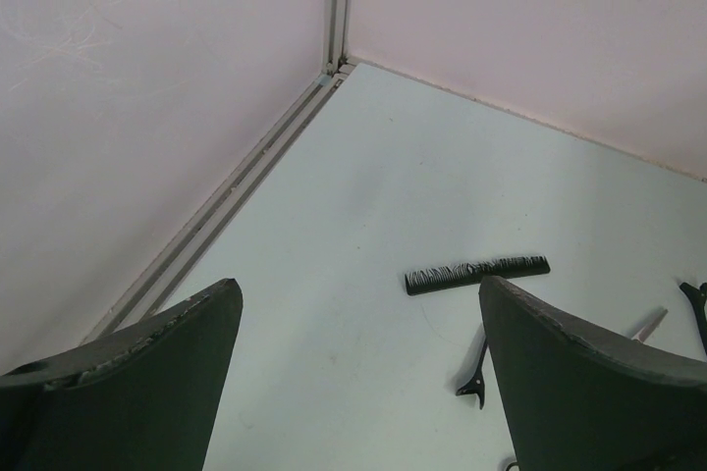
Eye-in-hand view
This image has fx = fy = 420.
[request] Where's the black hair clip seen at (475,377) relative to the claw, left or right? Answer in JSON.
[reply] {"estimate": "right"}
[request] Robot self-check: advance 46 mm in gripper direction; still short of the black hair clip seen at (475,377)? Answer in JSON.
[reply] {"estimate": true}
